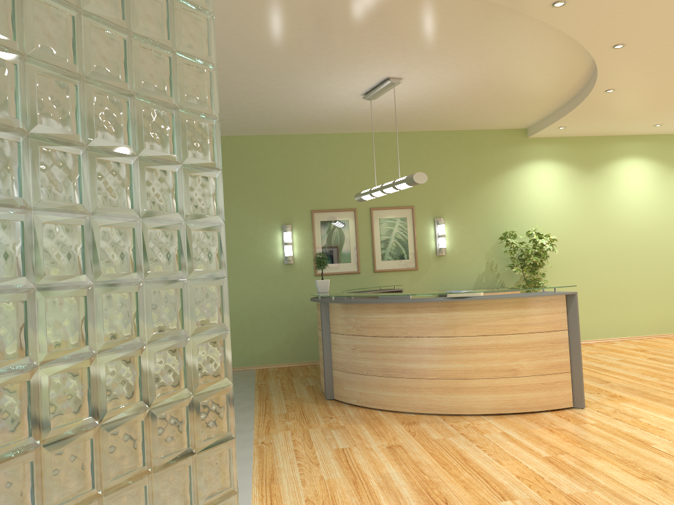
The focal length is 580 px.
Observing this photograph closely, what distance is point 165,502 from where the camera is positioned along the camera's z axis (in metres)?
1.87

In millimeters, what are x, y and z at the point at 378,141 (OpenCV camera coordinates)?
(637, -1717, 9035)

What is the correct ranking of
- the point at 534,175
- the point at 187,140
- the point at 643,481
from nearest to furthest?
the point at 187,140 → the point at 643,481 → the point at 534,175

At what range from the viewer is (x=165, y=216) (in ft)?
6.39

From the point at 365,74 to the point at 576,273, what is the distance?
5207 millimetres

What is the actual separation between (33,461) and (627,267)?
32.0ft

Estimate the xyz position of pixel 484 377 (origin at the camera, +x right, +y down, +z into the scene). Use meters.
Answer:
(1.34, 1.14, 5.31)

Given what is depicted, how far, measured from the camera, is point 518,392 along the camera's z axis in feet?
17.4

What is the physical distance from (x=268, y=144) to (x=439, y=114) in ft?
8.42

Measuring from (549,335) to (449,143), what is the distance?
4.57 m

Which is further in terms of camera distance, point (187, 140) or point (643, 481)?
point (643, 481)

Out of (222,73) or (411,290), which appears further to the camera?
(411,290)

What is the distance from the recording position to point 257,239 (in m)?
8.73

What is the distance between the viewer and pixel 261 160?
878 centimetres

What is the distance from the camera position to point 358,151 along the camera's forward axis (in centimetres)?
899

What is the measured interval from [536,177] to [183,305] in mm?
8374

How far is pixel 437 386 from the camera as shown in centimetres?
541

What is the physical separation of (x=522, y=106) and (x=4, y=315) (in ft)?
25.3

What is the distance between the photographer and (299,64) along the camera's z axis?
5.89 metres

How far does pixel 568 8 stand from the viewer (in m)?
4.59

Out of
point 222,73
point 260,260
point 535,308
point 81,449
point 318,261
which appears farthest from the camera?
point 260,260

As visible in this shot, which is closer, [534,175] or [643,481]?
[643,481]

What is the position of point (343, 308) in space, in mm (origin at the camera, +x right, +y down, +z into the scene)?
(65, 585, 6066)
